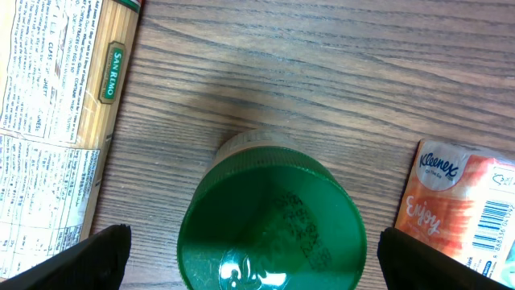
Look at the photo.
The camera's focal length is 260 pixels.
If the gripper had to move its fingertip point to the barcode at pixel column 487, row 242, what x, y, z displacement in cm along the camera axes (x right, y down, z forward) would that be?

11.1, 1.2, 2.9

State the position of the long orange package relative to the fingertips of the gripper as x, y, z values in cm, with the camera axes being x right, y down, z forward.

10.1, -0.1, 3.4

